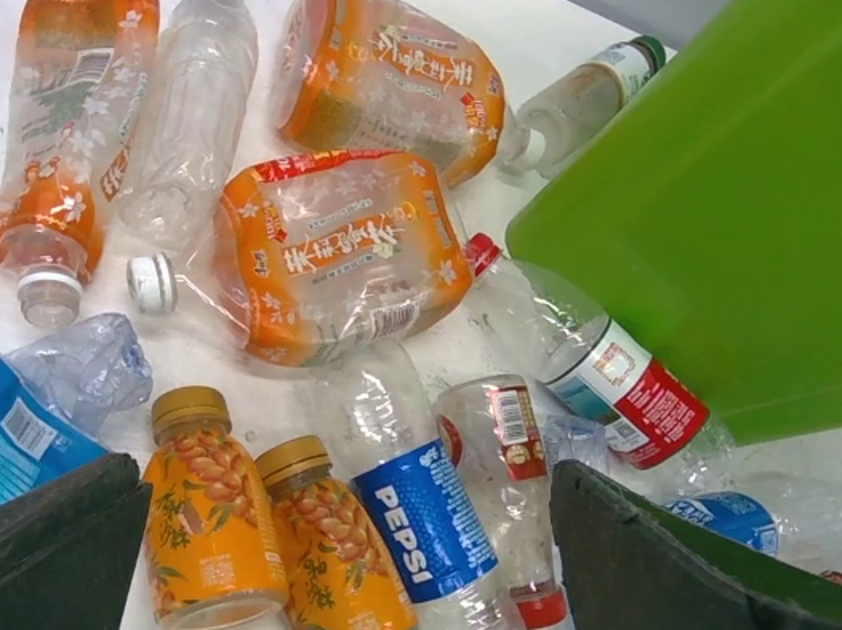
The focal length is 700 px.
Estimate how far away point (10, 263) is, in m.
0.35
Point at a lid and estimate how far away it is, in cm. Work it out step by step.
Pixel: (189, 403)
Edge pixels: (152, 417), (226, 405)
Size in pixels = sqrt((226 - 152)**2 + (417 - 405)**2) = 75 px
True size ~ 3.8 cm
Depth = focal length * true size / size in pixels = 700 * 3.8 / 75 = 35.5 cm
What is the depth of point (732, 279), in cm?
39.6
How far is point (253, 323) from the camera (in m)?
0.37
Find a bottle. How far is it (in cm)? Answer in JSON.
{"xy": [373, 406], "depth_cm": 38.3}
